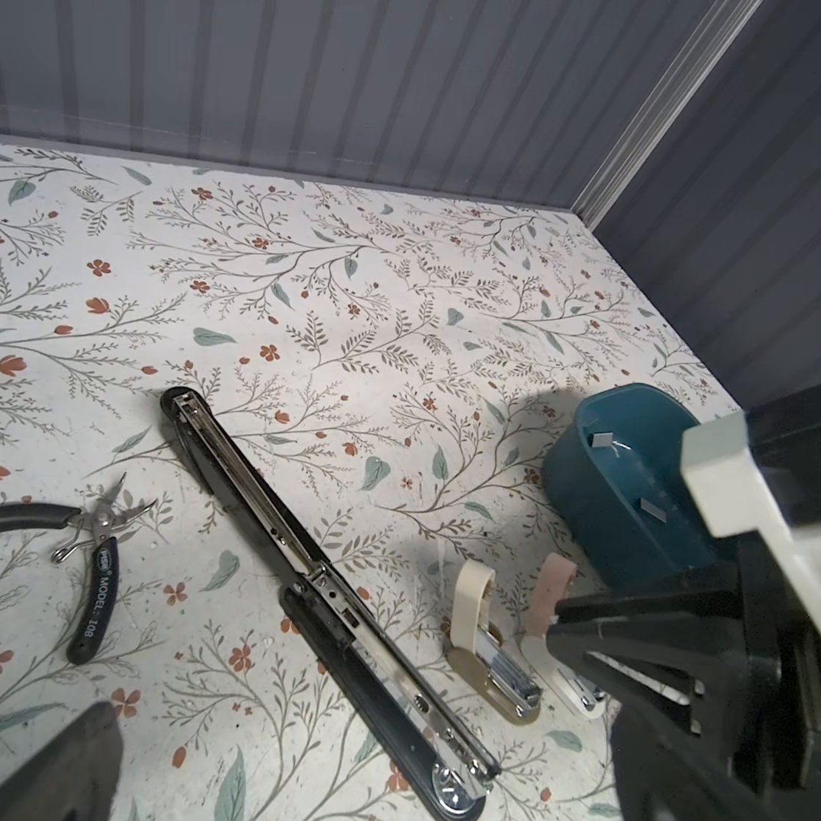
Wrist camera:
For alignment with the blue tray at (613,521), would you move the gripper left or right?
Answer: right
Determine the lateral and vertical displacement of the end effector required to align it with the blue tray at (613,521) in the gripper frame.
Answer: right: 18.6 centimetres, down: 12.5 centimetres
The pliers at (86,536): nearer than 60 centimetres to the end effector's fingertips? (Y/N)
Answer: Y
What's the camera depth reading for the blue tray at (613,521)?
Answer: 36.6 centimetres
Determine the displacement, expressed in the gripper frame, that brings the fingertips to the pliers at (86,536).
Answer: left: 15.3 centimetres, down: 8.0 centimetres, forward: 16.7 centimetres
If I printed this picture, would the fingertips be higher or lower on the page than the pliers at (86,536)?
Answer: lower
